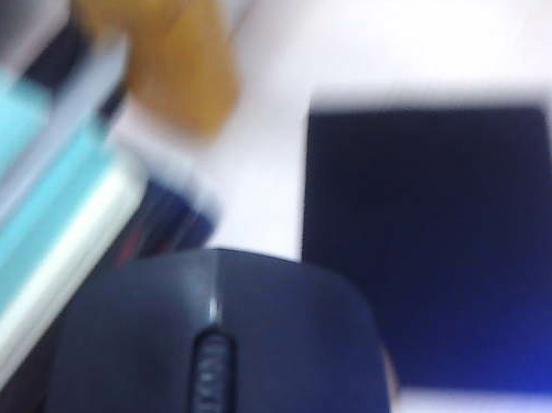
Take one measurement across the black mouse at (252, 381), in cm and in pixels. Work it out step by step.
Physical span ≈ 5.5 cm
Edge pixels: (52, 381), (383, 381)
Span in pixels = 383 - 52 = 331 px
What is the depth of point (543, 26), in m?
0.404
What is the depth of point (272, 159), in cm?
38.7
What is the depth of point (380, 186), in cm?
36.5
